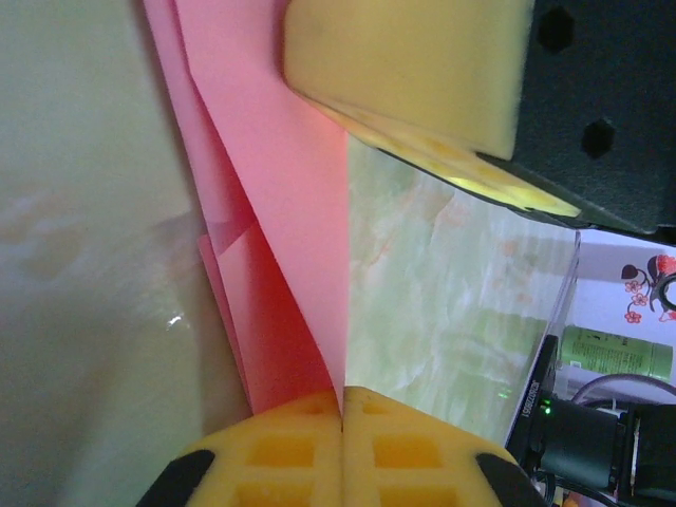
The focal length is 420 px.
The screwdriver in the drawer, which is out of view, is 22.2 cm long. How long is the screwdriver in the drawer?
22.2 cm long

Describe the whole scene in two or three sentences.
A gripper's fingers at the bottom edge meet at the end of a folded piece of pink paper, which lies over a pale, glossy, marbled surface. Another yellow and black gripper-like part reaches in from the top right. Black equipment with a cable and a green cylindrical object are visible at the lower right.

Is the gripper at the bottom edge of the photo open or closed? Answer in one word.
Closed

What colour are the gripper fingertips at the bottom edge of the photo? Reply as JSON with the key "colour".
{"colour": "yellow"}

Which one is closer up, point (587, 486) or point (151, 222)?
point (151, 222)

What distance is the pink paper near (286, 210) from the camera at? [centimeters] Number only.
7.4

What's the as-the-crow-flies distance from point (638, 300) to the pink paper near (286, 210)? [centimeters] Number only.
67.0

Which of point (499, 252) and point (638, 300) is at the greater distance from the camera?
point (638, 300)

